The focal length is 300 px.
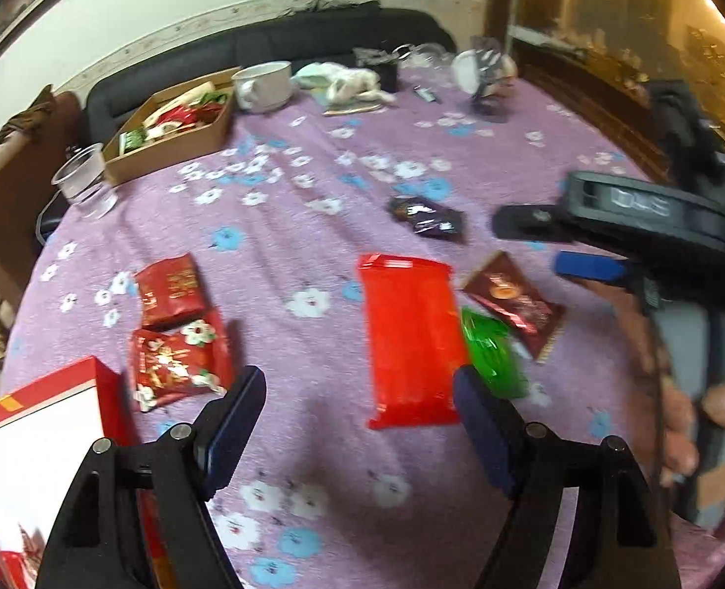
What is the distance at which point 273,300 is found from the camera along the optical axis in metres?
0.188

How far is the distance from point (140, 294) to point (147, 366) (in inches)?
2.39

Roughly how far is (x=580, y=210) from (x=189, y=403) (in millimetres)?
211

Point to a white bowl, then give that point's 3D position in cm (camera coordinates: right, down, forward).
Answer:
(265, 86), at (-13.0, -28.0, 32.5)

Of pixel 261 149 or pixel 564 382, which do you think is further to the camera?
pixel 261 149

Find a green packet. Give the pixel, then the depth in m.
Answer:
(492, 355), 0.152 m

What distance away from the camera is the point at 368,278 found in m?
0.187

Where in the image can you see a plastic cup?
(85, 182)

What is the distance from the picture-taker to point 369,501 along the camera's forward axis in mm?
123

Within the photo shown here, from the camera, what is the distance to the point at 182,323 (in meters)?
0.172

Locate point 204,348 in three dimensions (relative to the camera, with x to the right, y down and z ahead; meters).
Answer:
(-0.086, 0.030, 0.148)

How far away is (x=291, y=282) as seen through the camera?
19.5cm

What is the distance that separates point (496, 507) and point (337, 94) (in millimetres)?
443

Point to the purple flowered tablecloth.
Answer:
(295, 241)

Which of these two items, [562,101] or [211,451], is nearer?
[211,451]

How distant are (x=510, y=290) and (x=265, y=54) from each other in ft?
4.445

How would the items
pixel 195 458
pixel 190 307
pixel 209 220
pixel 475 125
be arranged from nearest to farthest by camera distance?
pixel 195 458, pixel 190 307, pixel 209 220, pixel 475 125

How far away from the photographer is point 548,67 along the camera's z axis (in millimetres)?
787

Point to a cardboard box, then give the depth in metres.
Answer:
(176, 128), 0.338 metres

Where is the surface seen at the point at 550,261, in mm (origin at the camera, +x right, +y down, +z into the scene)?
(149, -25, 207)

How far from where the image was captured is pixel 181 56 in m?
0.826

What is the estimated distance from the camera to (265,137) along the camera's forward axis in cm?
31.0

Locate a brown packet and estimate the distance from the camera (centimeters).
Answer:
(517, 300), 17.7 centimeters
